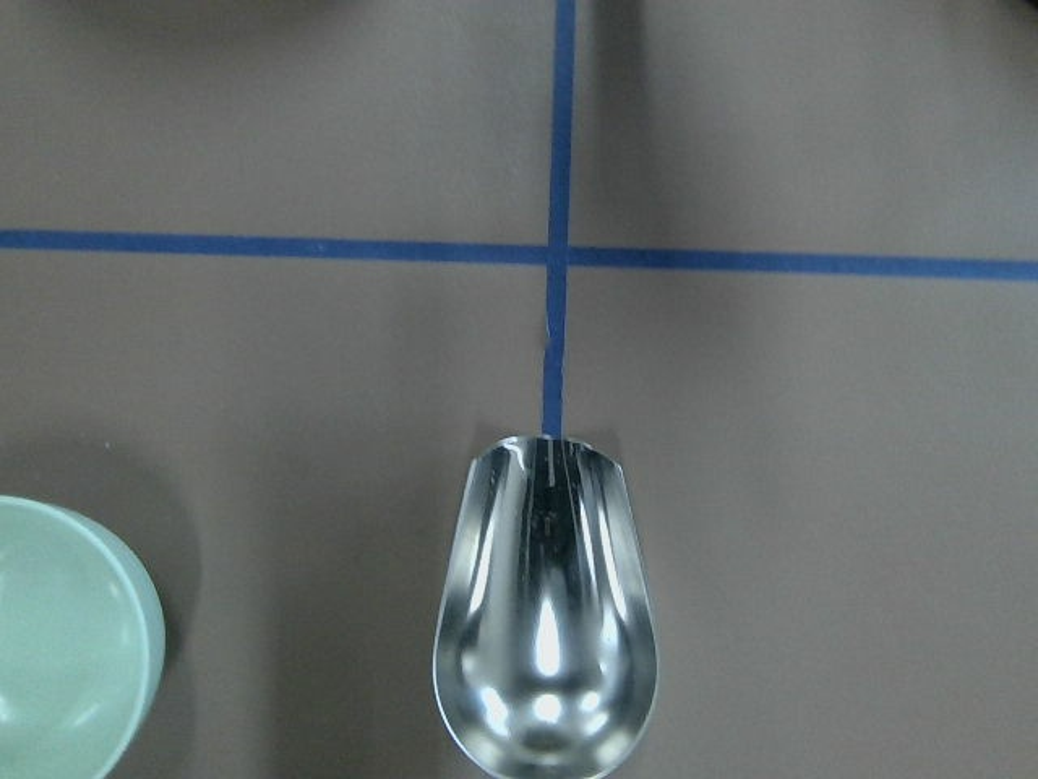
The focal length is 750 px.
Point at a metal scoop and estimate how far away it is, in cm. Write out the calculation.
Position in the image: (545, 641)
Edge pixels: (441, 607), (649, 607)
Size in pixels = 649 − 441 = 208 px
Actual size ≈ 9.4 cm
Depth = focal length × actual size ÷ size in pixels = 750 × 9.4 ÷ 208 = 33.9 cm
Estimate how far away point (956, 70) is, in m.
0.376
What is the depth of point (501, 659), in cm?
32.9
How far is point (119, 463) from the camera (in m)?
0.370
